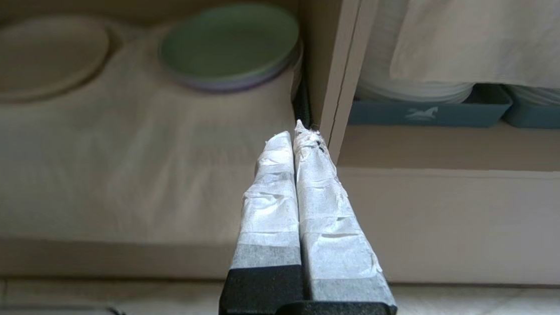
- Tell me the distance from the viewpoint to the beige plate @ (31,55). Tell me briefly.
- Depth: 44.6 centimetres.
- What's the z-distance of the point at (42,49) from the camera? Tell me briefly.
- Approximately 45.6 centimetres.
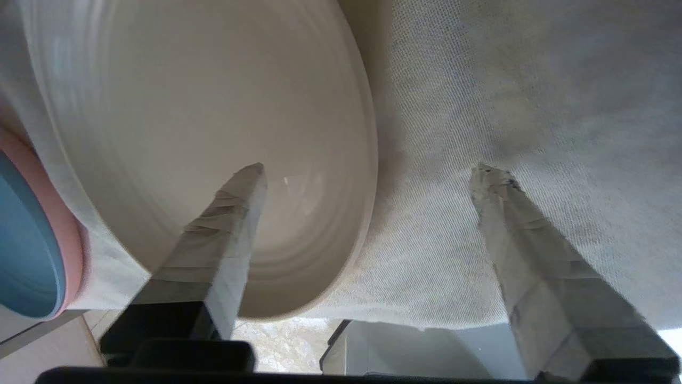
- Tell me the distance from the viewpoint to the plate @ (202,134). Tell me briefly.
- Depth: 17.0 centimetres.
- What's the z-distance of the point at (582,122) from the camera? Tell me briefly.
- Approximately 9.0 centimetres.
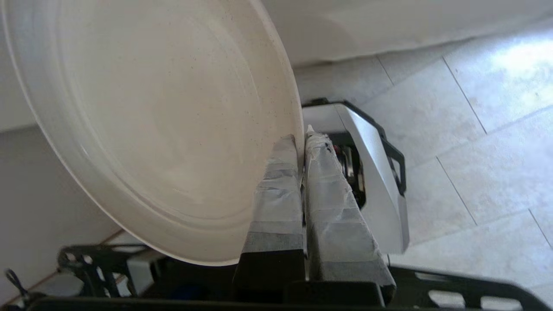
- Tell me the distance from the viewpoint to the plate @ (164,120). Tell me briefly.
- Depth: 20.7 centimetres.
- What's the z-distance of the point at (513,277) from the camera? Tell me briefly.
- Approximately 111.6 centimetres.
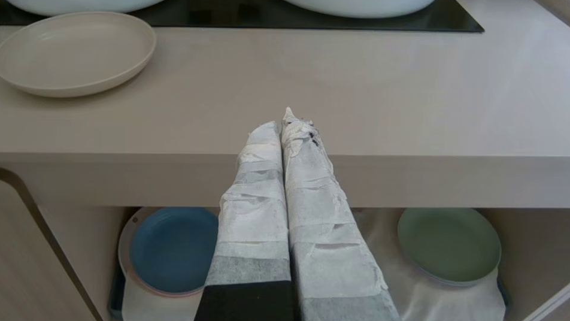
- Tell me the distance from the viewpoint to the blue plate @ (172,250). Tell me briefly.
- Depth: 74.9 centimetres.
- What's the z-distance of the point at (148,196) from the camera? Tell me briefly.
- Approximately 41.0 centimetres.
